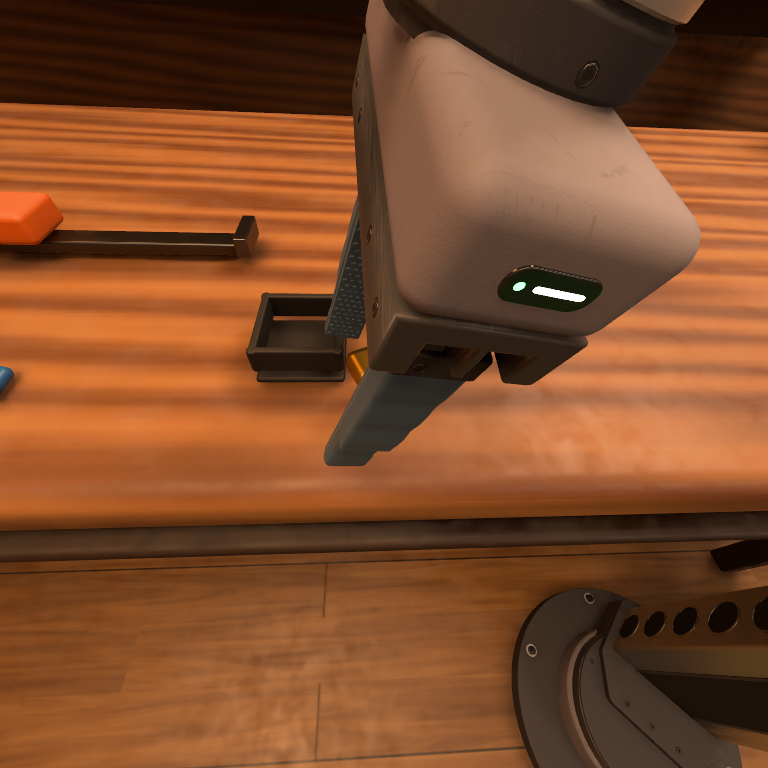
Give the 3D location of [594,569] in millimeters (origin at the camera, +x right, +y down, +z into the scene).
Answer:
(614, 541, 1011)

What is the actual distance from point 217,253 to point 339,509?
30.1 cm

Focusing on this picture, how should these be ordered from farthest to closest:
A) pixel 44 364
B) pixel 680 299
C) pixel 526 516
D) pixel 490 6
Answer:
pixel 680 299, pixel 44 364, pixel 526 516, pixel 490 6

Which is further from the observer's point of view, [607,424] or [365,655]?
[365,655]

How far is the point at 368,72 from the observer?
109 millimetres

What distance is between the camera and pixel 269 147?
0.581 m

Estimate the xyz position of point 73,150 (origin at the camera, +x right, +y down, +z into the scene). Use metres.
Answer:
(-0.485, -0.365, 0.541)

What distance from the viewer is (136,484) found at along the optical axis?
226 mm

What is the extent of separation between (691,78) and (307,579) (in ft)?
7.754

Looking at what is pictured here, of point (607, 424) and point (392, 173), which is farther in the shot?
point (607, 424)

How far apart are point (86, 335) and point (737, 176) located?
0.958m

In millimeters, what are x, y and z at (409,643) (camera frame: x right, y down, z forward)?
(65, 664, 887)

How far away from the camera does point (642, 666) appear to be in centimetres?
72.4

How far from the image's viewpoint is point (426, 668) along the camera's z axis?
85.8cm

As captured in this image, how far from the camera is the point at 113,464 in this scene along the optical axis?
23.3 cm

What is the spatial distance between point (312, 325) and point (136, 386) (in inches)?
5.76

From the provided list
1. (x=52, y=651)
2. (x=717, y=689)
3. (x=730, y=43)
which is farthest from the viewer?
(x=730, y=43)

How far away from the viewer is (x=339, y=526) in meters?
0.272

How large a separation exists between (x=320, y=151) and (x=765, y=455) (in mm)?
672

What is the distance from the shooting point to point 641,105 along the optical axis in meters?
1.482

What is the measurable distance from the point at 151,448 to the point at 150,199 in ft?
1.273

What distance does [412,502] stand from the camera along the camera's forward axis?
23.6 cm

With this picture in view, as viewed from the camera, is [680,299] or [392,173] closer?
[392,173]
